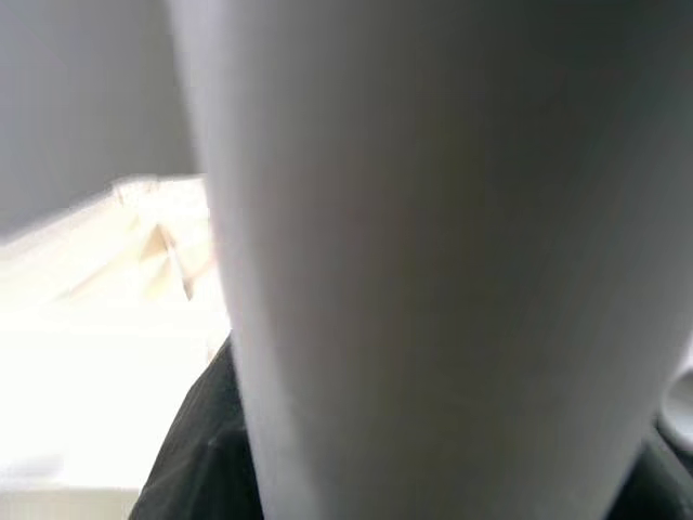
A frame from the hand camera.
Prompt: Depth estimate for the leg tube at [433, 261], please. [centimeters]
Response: 4

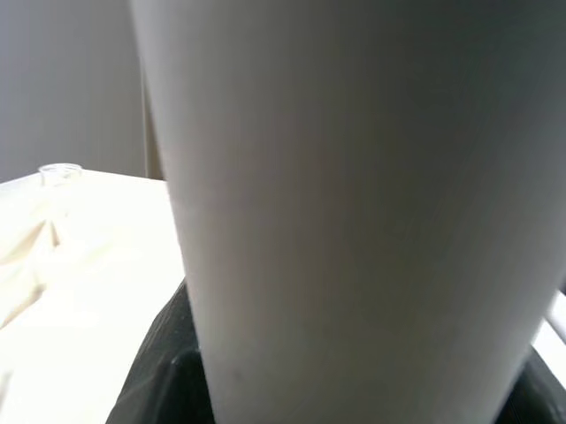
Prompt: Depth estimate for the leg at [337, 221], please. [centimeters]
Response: 5

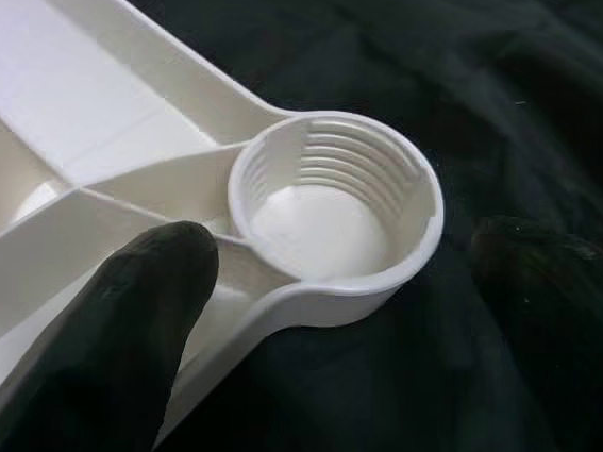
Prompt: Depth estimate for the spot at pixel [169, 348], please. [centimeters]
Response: 8

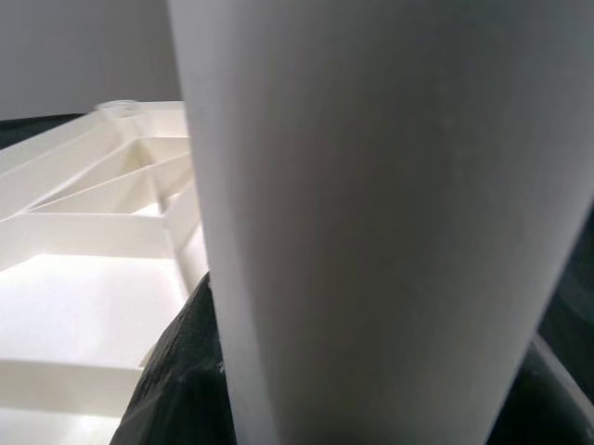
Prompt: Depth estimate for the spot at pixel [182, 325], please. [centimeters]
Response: 6

